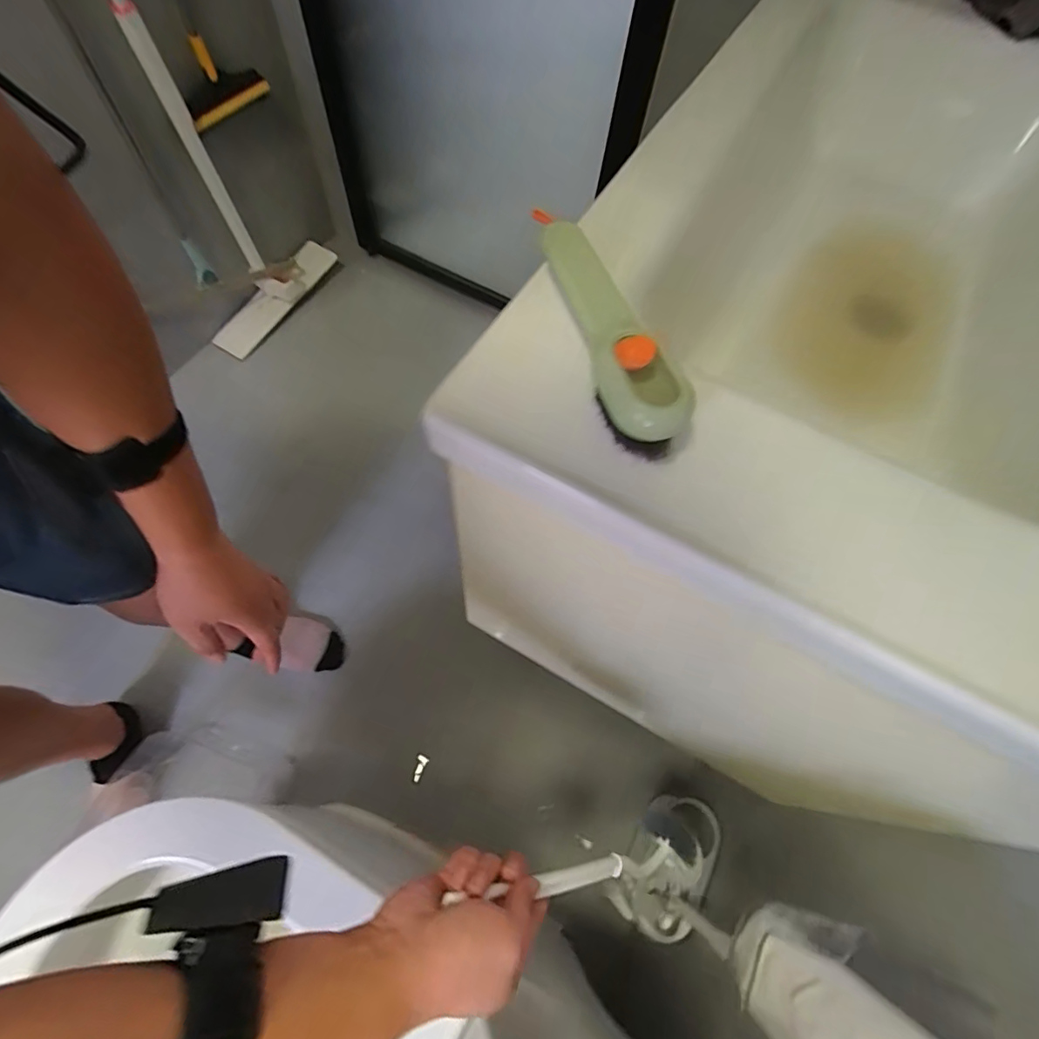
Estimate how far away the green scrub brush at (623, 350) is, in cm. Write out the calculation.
Edges: (539, 208), (663, 458)
Physical size across the view ≈ 16.9 cm
Size in pixels = √((663 - 539)² + (458 - 208)²) = 279 px
Focal length ≈ 490 px
Depth = focal length · physical size / size in pixels = 490 · 16.9 / 279 = 29.7 cm
